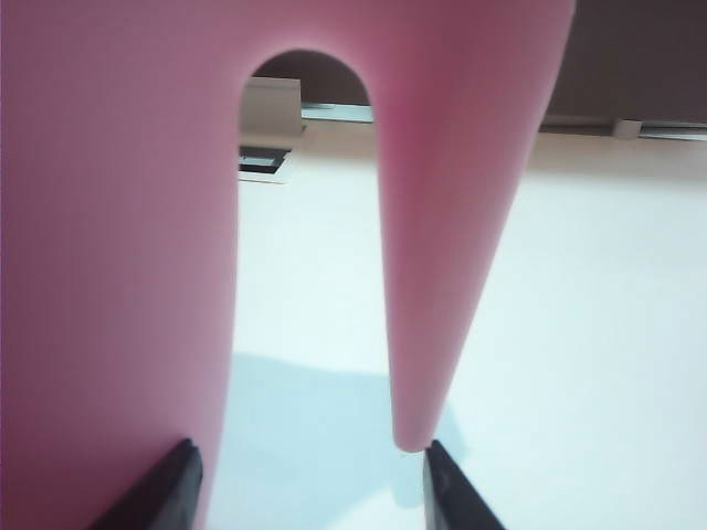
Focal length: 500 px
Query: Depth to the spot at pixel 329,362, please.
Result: 25.6 centimeters.
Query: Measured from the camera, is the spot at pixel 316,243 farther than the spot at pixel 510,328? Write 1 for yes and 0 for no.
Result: 1
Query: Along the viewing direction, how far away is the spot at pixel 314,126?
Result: 54.0 centimeters.
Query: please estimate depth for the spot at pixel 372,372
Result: 25.1 centimeters.
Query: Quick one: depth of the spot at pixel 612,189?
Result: 41.7 centimeters.
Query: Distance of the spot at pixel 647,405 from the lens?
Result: 23.5 centimeters.
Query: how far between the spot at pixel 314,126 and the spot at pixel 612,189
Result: 29.8 centimeters.
